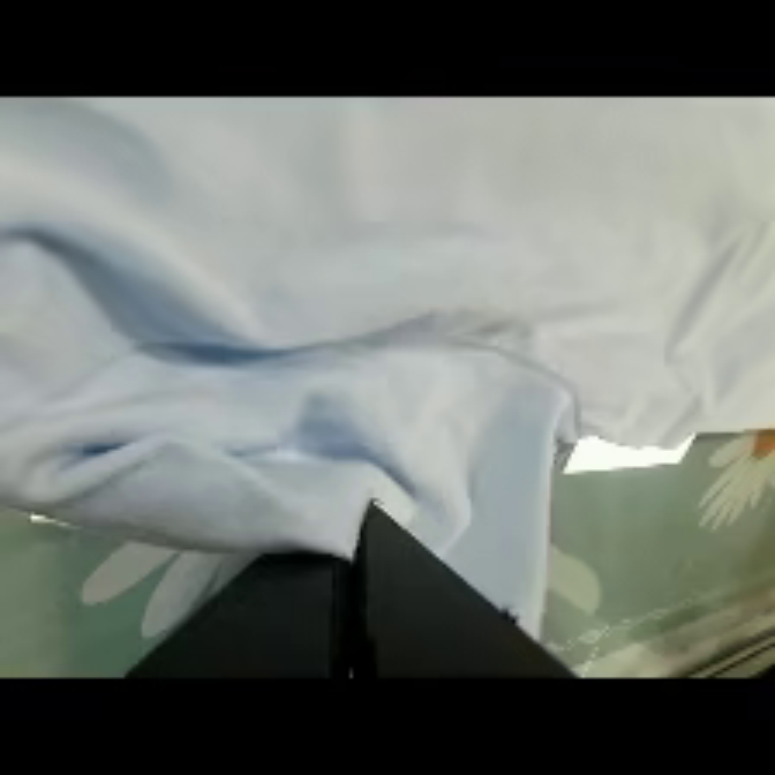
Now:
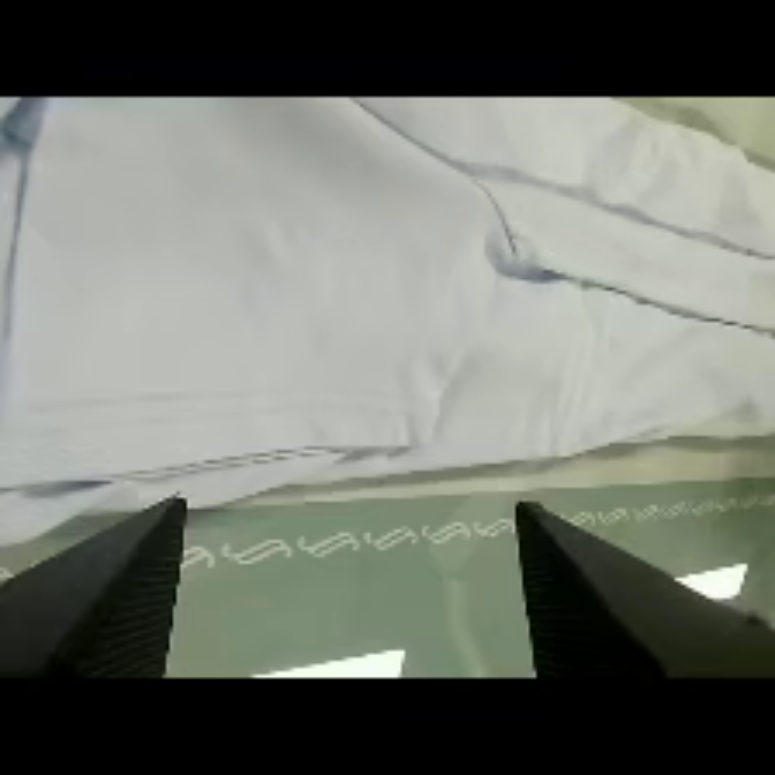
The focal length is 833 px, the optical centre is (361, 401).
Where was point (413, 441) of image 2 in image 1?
out of view
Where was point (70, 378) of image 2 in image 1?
out of view
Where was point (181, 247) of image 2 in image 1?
out of view
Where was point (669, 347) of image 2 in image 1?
out of view
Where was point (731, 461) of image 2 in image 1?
out of view
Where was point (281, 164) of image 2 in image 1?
out of view
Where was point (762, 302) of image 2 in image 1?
out of view
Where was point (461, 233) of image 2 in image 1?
out of view
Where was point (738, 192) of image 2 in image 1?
out of view
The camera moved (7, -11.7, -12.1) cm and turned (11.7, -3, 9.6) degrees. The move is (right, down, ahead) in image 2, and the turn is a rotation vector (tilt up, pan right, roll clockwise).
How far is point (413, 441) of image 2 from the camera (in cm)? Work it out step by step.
Same point in image 1: out of view, so can't triangulate
Depth by eye ≈ 35.9 cm
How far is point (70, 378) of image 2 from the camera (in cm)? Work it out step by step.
Same point in image 1: out of view, so can't triangulate
Depth by eye ≈ 25.8 cm
